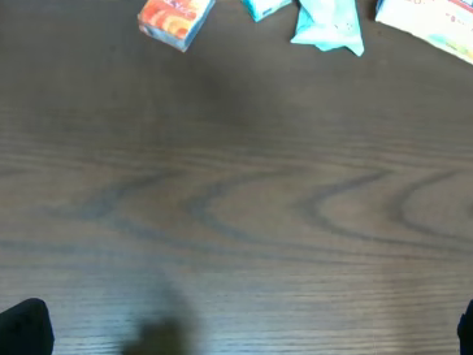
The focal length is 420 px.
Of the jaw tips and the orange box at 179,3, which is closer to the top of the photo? the orange box at 179,3
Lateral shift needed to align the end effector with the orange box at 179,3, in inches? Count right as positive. -2.8
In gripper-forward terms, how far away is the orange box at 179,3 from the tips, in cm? 37.7
